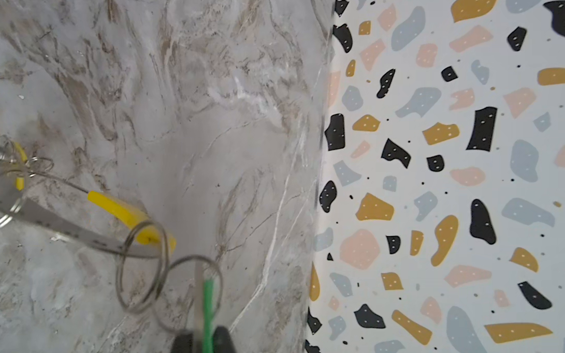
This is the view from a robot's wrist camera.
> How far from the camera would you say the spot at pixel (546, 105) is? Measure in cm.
48.0 cm.
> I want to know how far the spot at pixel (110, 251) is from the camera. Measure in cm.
29.9 cm.
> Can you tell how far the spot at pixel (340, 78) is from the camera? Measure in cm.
61.6 cm.
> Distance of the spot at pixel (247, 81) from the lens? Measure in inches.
16.9 in.
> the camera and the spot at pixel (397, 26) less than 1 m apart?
Yes.
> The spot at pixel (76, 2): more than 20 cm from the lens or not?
Yes.
